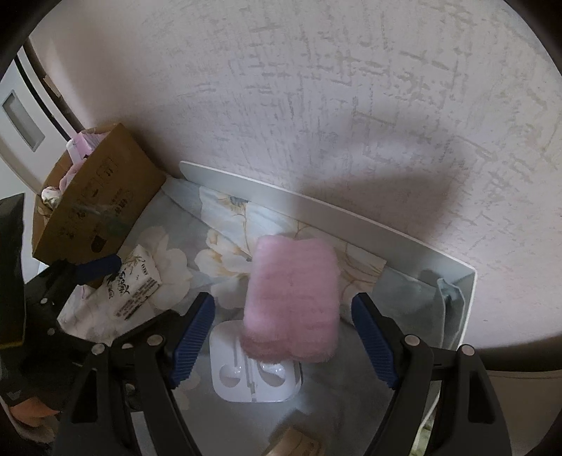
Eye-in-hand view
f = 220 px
**When the cardboard box located at column 104, row 200 is moved over to the pink towel located at column 291, row 310, does it end up farther from the camera or closer to it?**
Closer.

**Robot gripper fingers open to 100mm: is the pink towel located at column 291, row 310 narrow enough to fit between them?**
Yes.

**If the robot picked up the cardboard box located at column 104, row 200, which way would it have to carry it in the image to reach the pink towel located at column 291, row 310, down or up?**
Down.

**Taking the cardboard box located at column 104, row 200 as the reference point, is the pink towel located at column 291, row 310 to the right or to the left in the picture?**
Right.

